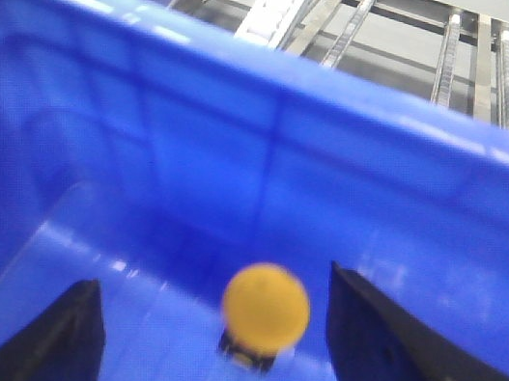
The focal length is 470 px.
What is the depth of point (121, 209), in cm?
31.6
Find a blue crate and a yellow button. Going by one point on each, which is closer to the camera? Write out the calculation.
Blue crate: pixel (91, 133), depth ≈ 26.6 cm
Yellow button: pixel (265, 302), depth ≈ 21.1 cm
Comparison: 21.1 < 26.6
Closer: yellow button
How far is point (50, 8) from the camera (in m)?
0.196
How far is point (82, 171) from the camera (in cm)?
31.2
